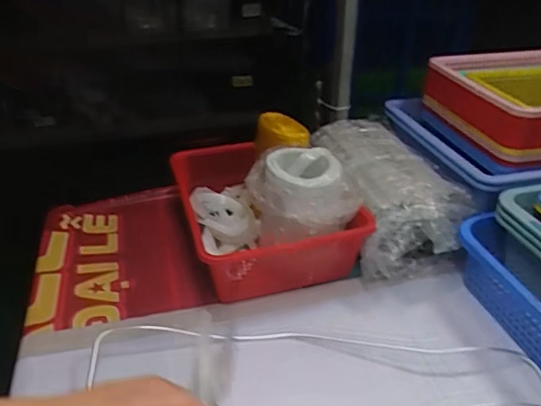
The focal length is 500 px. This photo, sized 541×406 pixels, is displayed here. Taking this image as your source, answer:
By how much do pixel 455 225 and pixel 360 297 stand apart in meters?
0.191

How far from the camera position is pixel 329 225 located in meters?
0.757

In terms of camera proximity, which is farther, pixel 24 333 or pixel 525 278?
pixel 525 278

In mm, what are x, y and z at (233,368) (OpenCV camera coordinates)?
(-50, 224, 679)

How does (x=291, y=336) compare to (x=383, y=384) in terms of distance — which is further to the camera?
(x=291, y=336)

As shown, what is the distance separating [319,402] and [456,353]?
0.665ft

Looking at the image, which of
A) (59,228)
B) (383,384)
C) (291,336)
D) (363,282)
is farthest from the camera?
(59,228)

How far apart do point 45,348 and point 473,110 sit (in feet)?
3.261

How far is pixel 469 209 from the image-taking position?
82.2 cm

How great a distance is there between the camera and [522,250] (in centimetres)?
83.7

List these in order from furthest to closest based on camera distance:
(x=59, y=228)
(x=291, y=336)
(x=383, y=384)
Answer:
1. (x=59, y=228)
2. (x=291, y=336)
3. (x=383, y=384)

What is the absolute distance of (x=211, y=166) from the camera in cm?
102.0

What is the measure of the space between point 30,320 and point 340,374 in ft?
1.543

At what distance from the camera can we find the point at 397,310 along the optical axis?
79.4cm

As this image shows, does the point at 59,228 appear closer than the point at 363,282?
No

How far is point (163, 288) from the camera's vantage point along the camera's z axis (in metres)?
0.805

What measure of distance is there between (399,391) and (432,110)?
0.742 metres

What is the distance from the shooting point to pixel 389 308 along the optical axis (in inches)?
31.11

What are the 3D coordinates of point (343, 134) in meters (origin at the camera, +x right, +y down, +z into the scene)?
(0.155, -0.146, 1.069)

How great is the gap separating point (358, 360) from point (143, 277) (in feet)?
1.243

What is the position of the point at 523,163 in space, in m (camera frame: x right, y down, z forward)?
(0.442, -0.069, 0.876)

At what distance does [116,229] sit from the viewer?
96.0cm

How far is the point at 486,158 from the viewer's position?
123.7 centimetres
